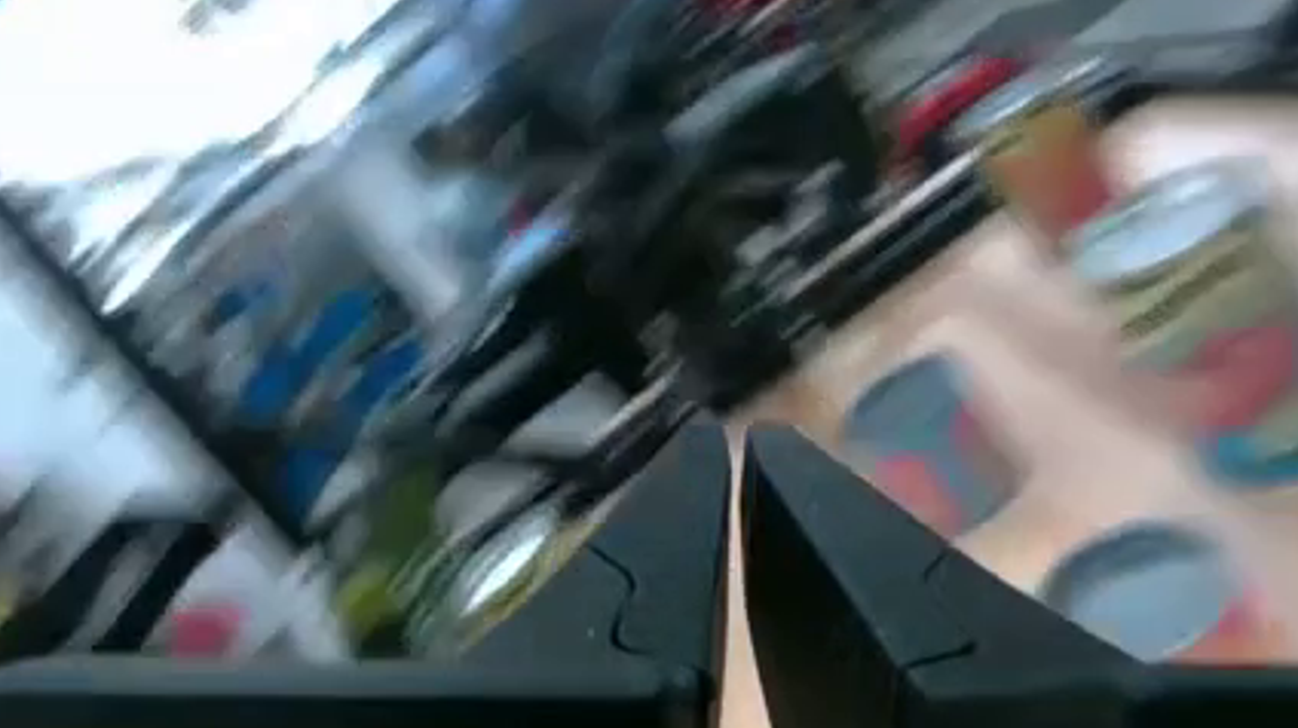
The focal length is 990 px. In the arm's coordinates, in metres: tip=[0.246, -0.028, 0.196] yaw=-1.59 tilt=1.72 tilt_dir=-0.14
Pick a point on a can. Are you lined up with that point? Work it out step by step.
Can: pixel (1226, 331)
Going straight down, the gripper lands: below the image
Offset right in the image ≈ 0.129 m
Offset up in the image ≈ 0.222 m
Image right, in the arm's axes = (cos(yaw), sin(yaw)) = (cos(-1.59), sin(-1.59)) = (-0.019, -1.000)
Image up, in the arm's axes = (-sin(yaw), cos(yaw)) = (1.000, -0.019)
Move = offset right * image right + offset up * image up = 0.129 * (-0.019, -1.000) + 0.222 * (1.000, -0.019) = (0.220, -0.133) m
Target = tip + move = (0.246, -0.028) + (0.220, -0.133) = (0.466, -0.161) m
Distance to move = sqrt(0.220^2 + (-0.133)^2) = 0.257 m
Lined up (within 0.02 m)? 0.257 >= 0.02, so no
